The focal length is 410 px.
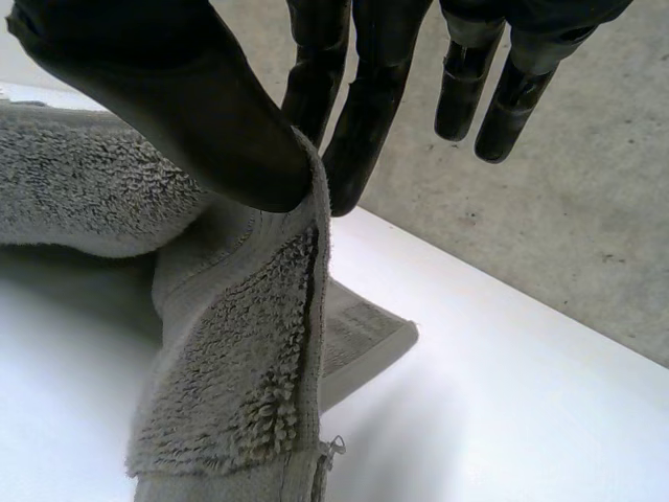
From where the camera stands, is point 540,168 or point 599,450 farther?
point 540,168

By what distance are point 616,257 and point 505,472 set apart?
1.253 ft

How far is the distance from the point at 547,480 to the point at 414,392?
0.141 m

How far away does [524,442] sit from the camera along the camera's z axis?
0.410 metres

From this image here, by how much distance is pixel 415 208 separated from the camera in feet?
2.389

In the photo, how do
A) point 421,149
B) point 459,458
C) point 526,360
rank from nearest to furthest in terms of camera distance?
point 459,458 → point 526,360 → point 421,149

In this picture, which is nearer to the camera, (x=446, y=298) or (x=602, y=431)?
(x=602, y=431)

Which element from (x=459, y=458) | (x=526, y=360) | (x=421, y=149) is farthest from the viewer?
(x=421, y=149)

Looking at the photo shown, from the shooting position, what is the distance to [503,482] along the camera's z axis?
1.206 feet

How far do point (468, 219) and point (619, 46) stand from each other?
0.306m

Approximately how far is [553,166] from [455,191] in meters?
0.149

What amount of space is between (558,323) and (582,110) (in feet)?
1.020

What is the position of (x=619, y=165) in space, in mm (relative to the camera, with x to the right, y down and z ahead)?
(403, -114, 570)

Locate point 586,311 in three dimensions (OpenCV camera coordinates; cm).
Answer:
(38.9, 9.6, 62.0)

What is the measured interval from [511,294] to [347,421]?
0.392 meters

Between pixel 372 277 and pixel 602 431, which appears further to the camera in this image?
pixel 372 277

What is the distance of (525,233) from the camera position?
2.117 feet

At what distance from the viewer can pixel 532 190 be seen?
2.069ft

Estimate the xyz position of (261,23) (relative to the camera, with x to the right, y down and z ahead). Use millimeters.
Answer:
(-139, -451, 824)

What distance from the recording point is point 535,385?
48.2 centimetres

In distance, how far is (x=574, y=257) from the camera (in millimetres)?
617

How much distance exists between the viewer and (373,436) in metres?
0.367

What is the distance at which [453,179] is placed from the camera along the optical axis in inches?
27.07
